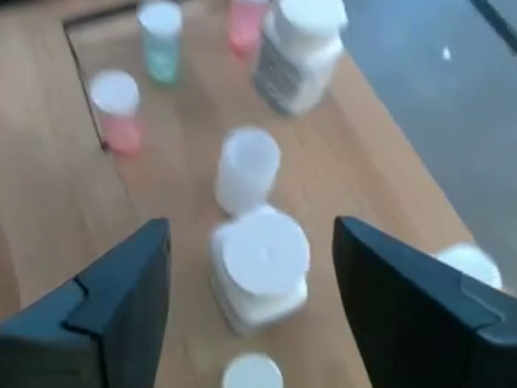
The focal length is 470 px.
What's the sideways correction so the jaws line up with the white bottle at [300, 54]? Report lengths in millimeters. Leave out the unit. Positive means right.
41
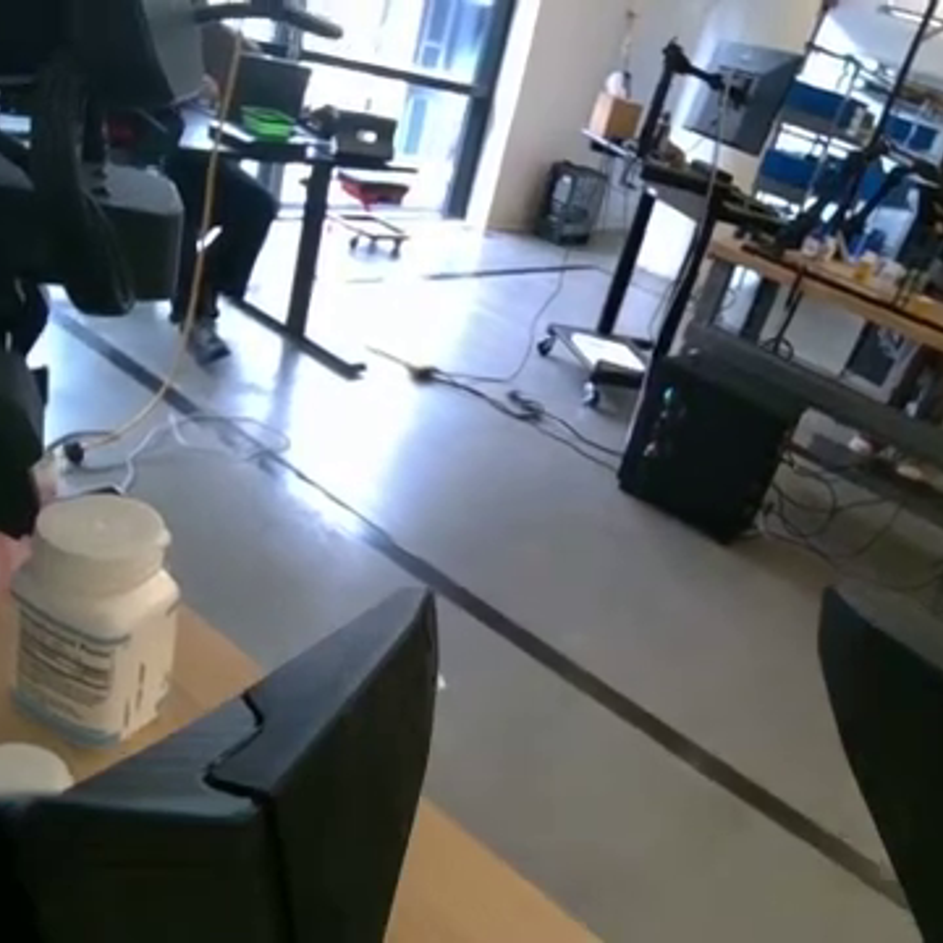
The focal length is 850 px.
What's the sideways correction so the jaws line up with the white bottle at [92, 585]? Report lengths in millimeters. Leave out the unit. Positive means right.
-167
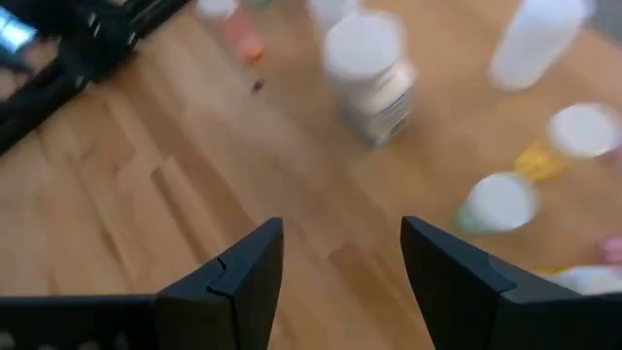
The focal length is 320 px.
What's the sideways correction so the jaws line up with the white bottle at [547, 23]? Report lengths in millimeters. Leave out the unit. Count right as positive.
111
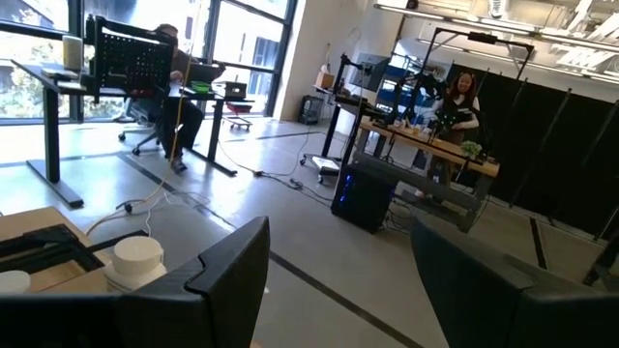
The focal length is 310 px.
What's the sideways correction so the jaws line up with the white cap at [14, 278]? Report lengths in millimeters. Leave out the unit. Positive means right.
-256
